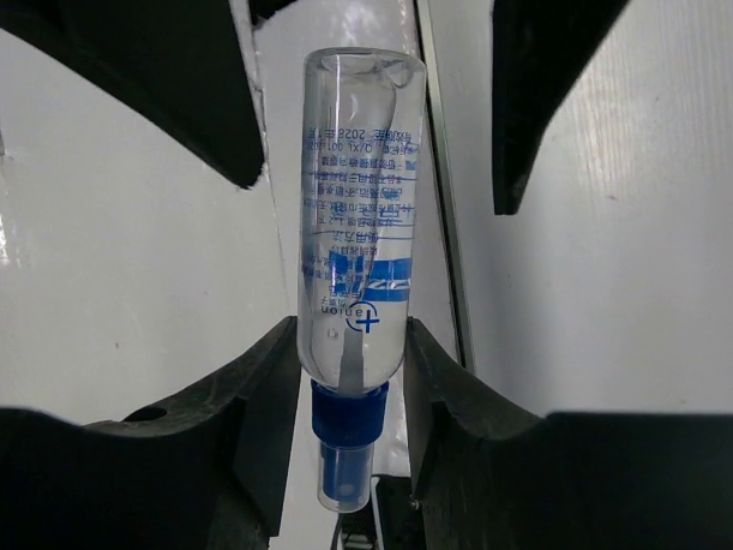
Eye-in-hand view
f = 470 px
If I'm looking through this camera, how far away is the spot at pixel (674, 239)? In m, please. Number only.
0.310
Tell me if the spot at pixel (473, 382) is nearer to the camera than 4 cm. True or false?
false
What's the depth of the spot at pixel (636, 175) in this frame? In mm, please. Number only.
315
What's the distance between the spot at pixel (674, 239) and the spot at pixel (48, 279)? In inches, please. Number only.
24.7
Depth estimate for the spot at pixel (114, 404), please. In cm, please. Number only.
52.1
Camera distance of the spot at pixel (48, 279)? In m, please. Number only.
0.549
